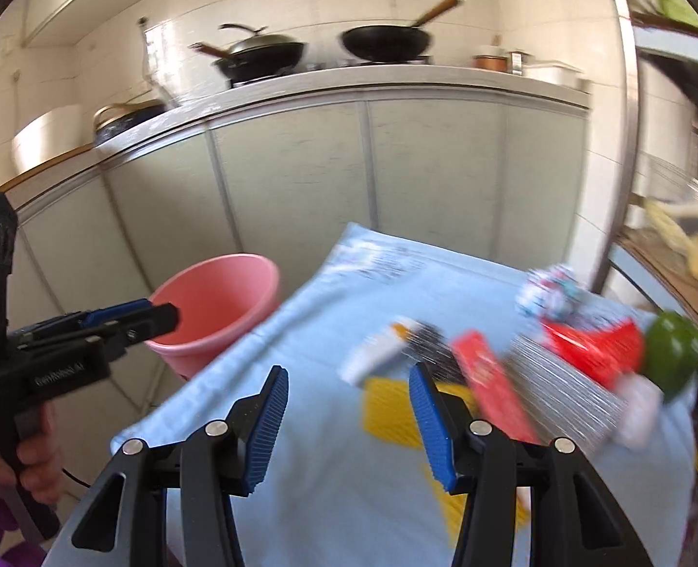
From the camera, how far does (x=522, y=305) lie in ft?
0.94

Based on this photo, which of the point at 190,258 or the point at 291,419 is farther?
the point at 190,258

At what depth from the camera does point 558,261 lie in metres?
0.95

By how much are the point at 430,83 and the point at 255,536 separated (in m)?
0.86

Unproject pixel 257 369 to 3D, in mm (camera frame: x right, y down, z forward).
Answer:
(-92, 86, 280)

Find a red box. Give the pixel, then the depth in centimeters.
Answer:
[493, 387], 17.5 centimeters

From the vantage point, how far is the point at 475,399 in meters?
0.18

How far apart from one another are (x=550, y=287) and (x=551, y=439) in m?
0.16

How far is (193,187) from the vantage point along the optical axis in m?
0.70

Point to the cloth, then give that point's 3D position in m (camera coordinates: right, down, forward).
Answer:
[328,508], at (-0.015, 0.157, 0.165)

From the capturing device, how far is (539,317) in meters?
0.27

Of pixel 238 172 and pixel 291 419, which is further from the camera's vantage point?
pixel 238 172

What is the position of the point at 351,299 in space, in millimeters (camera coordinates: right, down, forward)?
(3, 19, 352)

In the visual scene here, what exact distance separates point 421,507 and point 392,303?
22.3cm

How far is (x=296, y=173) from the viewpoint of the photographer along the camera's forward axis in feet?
2.37

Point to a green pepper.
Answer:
(674, 358)

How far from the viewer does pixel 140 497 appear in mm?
42

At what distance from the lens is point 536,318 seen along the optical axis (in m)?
0.28

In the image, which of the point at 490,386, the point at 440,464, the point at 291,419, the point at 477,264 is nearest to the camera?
the point at 440,464

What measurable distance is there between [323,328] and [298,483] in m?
0.17
